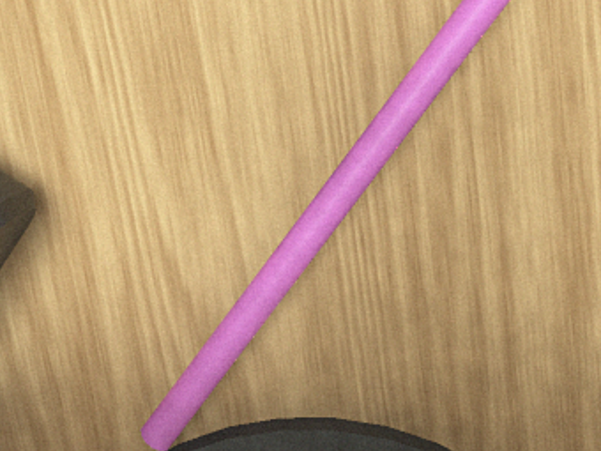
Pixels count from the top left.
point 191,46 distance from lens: 4.0 inches
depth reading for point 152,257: 4.3 inches
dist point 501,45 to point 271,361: 2.4 inches
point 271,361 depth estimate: 4.5 inches
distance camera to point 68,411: 4.6 inches
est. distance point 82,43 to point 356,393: 2.7 inches
